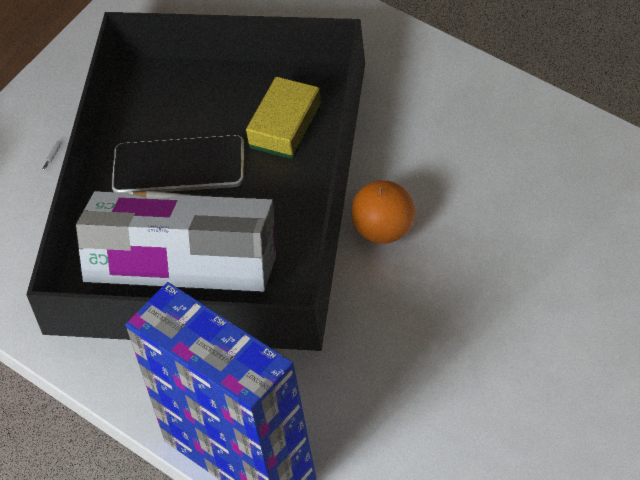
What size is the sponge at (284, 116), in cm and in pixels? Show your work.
Actual size ≈ 9.0 cm
Opposite edges: (266, 151), (302, 83)
Size in the image = √((302 - 266)² + (151 - 83)²) = 77 px
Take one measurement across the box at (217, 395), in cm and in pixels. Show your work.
Actual size ≈ 21.3 cm
Opposite edges: (130, 339), (311, 456)
Size in the image = √((311 - 130)² + (456 - 339)²) = 216 px
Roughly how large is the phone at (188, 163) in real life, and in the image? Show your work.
Actual size ≈ 14.8 cm
Opposite edges: (113, 169), (243, 160)
Size in the image = √((243 - 113)² + (169 - 160)²) = 130 px
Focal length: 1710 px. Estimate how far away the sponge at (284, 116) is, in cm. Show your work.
Distance = focal length · actual size / size in the image = 1710 · 9.0 / 77 = 199.9 cm
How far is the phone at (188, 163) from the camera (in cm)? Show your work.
Distance = focal length · actual size / size in the image = 1710 · 14.8 / 130 = 194.7 cm
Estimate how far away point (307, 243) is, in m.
1.853
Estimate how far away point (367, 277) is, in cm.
182.3
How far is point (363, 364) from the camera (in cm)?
175.8
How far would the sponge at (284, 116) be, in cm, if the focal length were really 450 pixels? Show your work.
Distance = focal length · actual size / size in the image = 450 · 9.0 / 77 = 52.6 cm
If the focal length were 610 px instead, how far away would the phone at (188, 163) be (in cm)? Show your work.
Distance = focal length · actual size / size in the image = 610 · 14.8 / 130 = 69.4 cm
